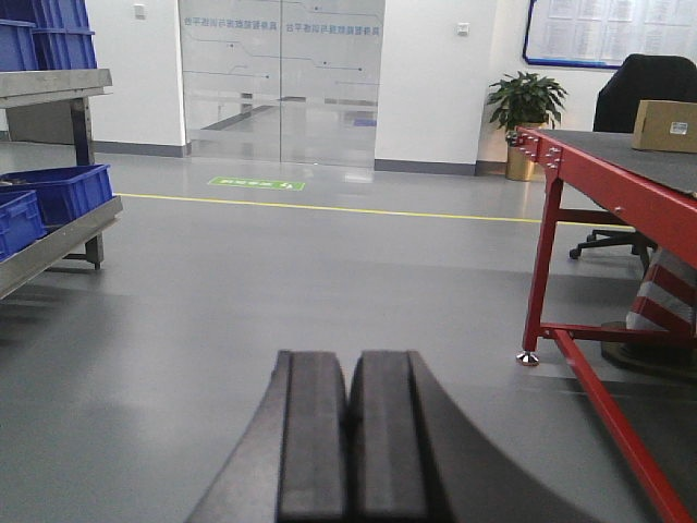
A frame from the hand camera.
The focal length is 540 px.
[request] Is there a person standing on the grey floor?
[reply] No
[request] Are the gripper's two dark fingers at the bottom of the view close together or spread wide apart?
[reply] Close together
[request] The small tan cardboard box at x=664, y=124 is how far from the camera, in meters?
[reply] 1.68 m
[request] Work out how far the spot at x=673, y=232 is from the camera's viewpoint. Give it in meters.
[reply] 1.04 m
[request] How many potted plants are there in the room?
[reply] One
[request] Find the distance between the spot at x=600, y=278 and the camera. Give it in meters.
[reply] 2.73 m
